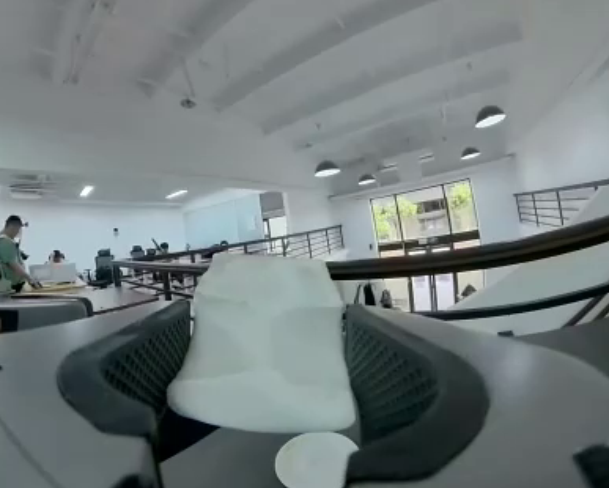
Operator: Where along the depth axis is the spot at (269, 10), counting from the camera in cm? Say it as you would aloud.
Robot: Two hundred two centimetres
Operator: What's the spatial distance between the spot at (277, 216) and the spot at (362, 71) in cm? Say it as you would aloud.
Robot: Three hundred eighty-six centimetres
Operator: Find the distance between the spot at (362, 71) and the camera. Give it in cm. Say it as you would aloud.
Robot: Three hundred sixty-four centimetres
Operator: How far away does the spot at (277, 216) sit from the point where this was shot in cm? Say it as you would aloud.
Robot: Six hundred three centimetres
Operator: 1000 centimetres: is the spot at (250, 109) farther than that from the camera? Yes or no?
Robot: No
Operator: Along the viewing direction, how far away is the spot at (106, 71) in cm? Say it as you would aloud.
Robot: Two hundred eight centimetres
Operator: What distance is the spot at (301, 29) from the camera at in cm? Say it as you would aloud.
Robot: Two hundred forty-five centimetres
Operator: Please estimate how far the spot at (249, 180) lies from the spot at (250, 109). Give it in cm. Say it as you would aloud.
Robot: One hundred fifty-five centimetres
